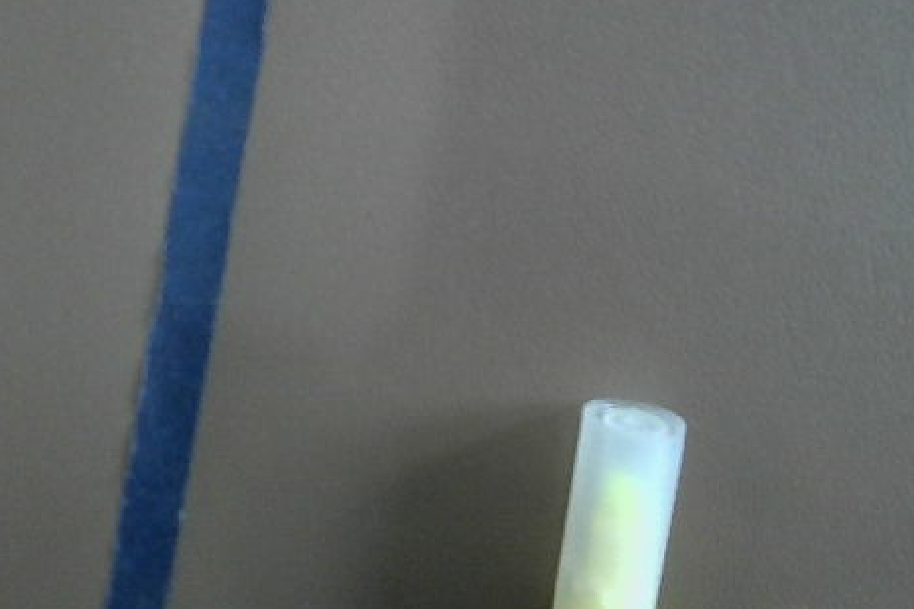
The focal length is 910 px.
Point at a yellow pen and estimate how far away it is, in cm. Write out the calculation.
Position in the image: (631, 446)
Endpoints: (564, 539), (662, 553)
Apparent span = sqrt((662 - 564)^2 + (553 - 539)^2) = 99 px
True span: about 1.5 cm
Depth = focal length * true span / apparent span = 910 * 1.5 / 99 = 13.8 cm
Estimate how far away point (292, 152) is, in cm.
14.0
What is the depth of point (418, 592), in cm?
14.9
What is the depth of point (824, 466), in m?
0.145
